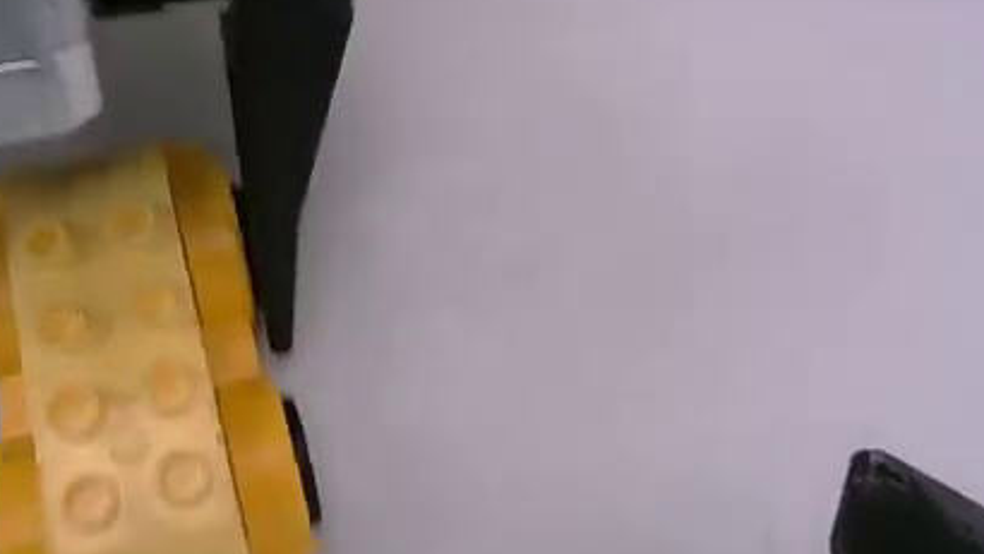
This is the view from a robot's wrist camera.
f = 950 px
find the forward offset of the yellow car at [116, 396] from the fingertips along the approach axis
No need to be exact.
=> 6 cm
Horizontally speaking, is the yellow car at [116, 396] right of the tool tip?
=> no
